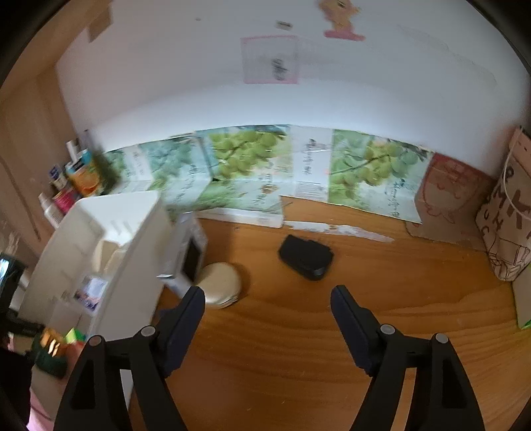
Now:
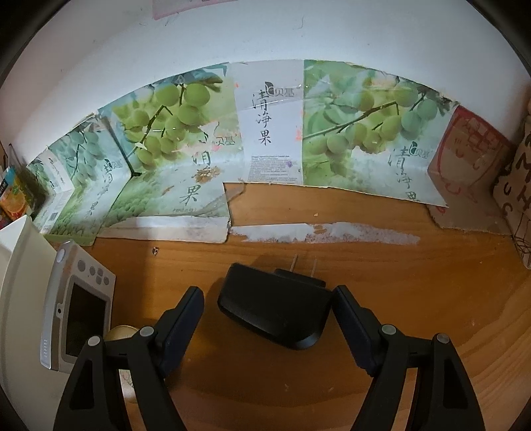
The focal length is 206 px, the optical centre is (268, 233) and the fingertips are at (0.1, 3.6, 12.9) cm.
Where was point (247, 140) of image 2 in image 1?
[296, 171]
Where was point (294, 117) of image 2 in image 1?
[325, 161]
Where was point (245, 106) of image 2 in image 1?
[297, 151]
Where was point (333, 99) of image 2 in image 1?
[349, 152]
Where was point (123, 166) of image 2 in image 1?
[206, 172]
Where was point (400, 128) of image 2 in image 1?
[391, 170]
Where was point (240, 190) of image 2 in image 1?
[290, 201]
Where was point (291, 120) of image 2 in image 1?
[324, 162]
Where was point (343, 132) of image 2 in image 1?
[355, 172]
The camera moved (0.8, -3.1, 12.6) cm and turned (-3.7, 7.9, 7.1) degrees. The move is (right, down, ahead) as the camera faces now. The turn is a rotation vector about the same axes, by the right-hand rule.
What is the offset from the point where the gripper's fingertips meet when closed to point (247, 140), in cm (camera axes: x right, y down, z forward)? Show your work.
Match in image 1: (296, 171)
Lens distortion: too large to triangulate
Estimated depth ≈ 18.6 cm
Right of the camera ≈ -2.1 cm
Down from the camera ≈ -9.1 cm
Offset = (right, down, depth) − fingertips = (-2.1, -9.1, 18.6) − (0.1, 3.6, 12.9) = (-2.2, -12.7, 5.7) cm
Would the fingertips close on that exact spot? no
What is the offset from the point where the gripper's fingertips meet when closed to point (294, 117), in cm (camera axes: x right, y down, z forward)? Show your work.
Match in image 1: (325, 161)
Lens distortion: too large to triangulate
Estimated depth ≈ 16.2 cm
Right of the camera ≈ 2.3 cm
Down from the camera ≈ -10.4 cm
Offset = (right, down, depth) − fingertips = (2.3, -10.4, 16.2) − (0.1, 3.6, 12.9) = (2.2, -14.0, 3.3) cm
Would the fingertips close on that exact spot? no
